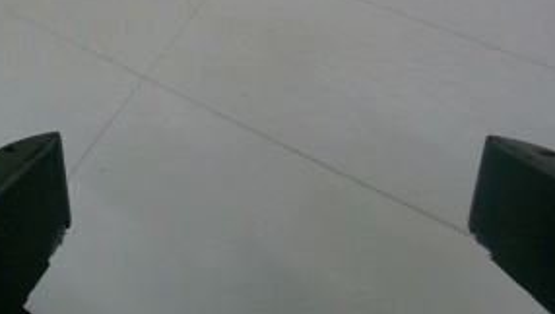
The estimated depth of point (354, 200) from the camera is 18 cm.
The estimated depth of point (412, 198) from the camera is 18 cm.
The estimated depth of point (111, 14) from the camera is 21 cm.
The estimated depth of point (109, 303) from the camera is 16 cm.
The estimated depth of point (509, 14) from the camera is 22 cm.
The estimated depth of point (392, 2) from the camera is 22 cm.
